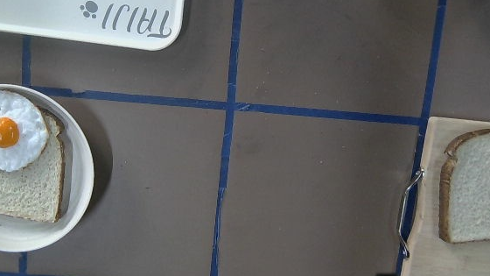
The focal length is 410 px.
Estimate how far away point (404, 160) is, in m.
0.503
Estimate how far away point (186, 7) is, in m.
0.473
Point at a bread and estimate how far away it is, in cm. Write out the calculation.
Pixel: (467, 176)
Endpoints: (467, 133), (467, 241)
Size in pixels = 241 − 133 = 108 px
True size ≈ 13.2 cm
Distance = focal length × true size / size in pixels = 410 × 13.2 / 108 = 50.1 cm
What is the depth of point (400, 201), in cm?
51.1
